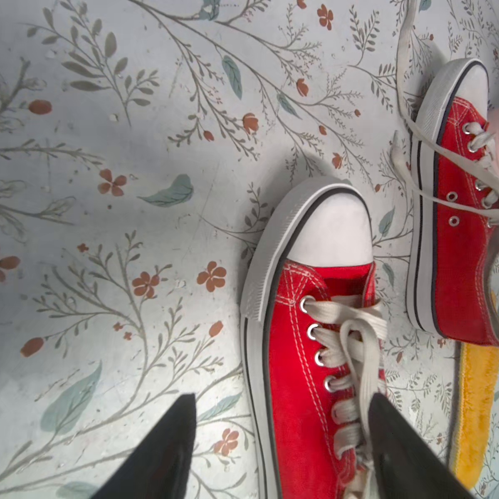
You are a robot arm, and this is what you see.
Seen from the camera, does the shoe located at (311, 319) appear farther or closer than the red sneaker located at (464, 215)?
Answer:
closer
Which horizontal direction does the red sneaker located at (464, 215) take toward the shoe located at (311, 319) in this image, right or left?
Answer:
left
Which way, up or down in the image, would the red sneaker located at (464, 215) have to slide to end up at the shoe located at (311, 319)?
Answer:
down
